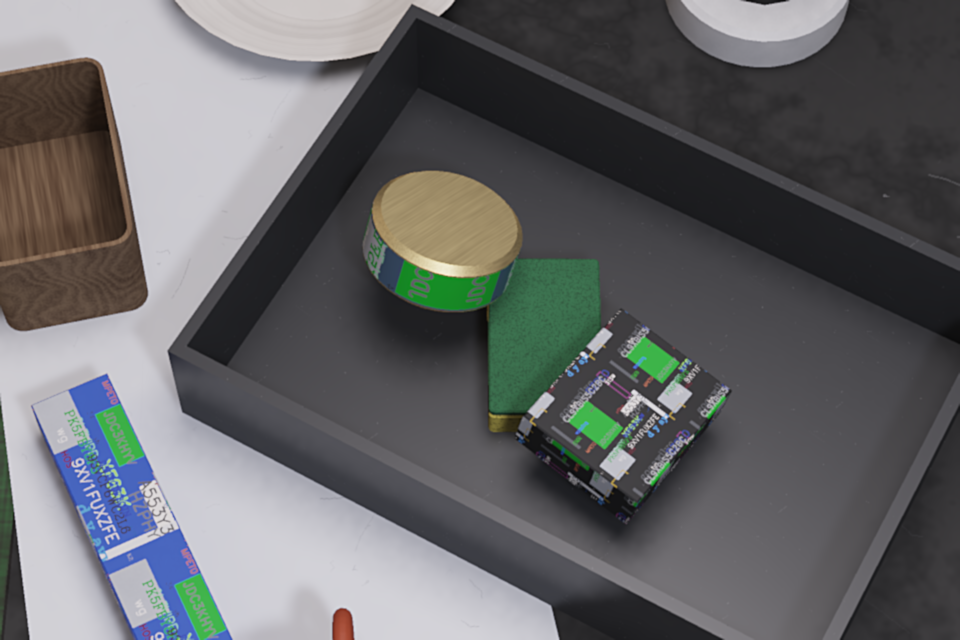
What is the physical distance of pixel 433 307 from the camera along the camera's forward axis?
4.055 ft

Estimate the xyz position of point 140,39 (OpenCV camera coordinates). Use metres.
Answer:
(-0.208, -0.172, 1.392)

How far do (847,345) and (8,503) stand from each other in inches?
35.94

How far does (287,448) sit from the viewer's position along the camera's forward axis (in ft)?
4.04

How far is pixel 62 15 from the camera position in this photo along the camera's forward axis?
1400 mm

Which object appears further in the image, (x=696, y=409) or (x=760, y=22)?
(x=760, y=22)

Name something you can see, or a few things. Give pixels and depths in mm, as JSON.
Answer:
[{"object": "can", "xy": [442, 241], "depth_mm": 1232}]

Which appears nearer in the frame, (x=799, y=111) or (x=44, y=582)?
(x=44, y=582)

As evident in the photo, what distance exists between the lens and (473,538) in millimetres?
1198

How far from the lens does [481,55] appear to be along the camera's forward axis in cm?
130.7

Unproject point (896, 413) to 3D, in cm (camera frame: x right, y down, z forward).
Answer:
(23.3, 5.2, 127.3)

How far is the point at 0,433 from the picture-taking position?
6.510 feet

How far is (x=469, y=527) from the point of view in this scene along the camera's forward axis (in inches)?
46.78

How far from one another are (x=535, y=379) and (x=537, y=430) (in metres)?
0.06

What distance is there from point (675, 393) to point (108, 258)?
1.045 feet

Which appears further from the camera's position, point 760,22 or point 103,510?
point 760,22

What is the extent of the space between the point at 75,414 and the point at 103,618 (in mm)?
111

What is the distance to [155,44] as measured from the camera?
4.561 feet
